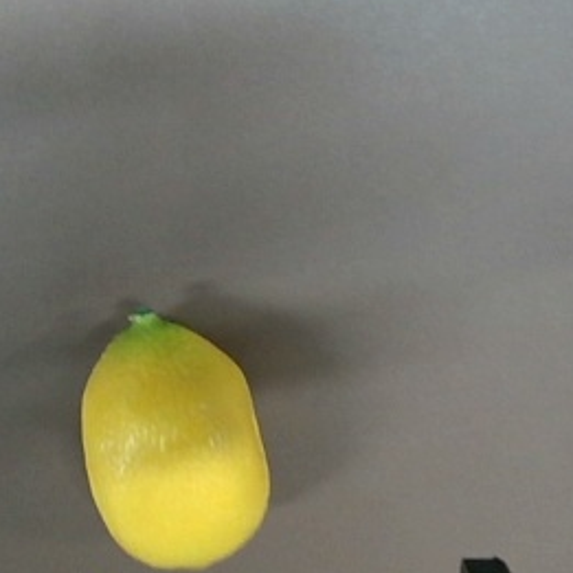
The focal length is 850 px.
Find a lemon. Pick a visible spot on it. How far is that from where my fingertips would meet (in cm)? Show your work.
Where the fingertips would meet: at (212, 571), depth: about 16.4 cm
Lemon: at (172, 446), depth: about 26.6 cm
Forward = object depth - fingertip depth = 26.6 - 16.4 = 10.2 cm
Right of the fingertips: about -1.9 cm
Down from the fingertips: about -0.2 cm
Total distance = sqrt(forward^2 + right^2 + down^2) = sqrt(10.2^2 + (-1.9)^2 + (-0.2)^2) = 10.4 cm
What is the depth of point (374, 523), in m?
0.340
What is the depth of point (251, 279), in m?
0.310
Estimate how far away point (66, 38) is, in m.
0.285
